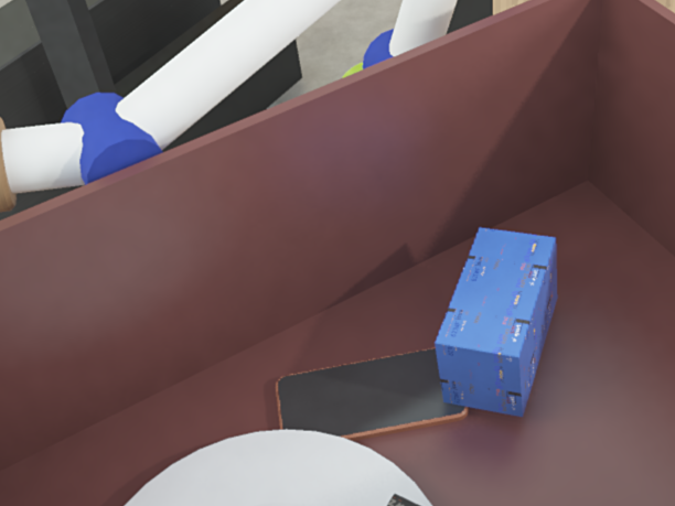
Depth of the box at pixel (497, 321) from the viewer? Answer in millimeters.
Roughly 743 mm.

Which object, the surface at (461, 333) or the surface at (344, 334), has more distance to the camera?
The surface at (344, 334).

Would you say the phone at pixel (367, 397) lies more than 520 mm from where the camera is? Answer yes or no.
Yes.

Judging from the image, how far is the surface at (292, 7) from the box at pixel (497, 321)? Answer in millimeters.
Roughly 271 mm.

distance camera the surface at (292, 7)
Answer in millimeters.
Roughly 737 mm.

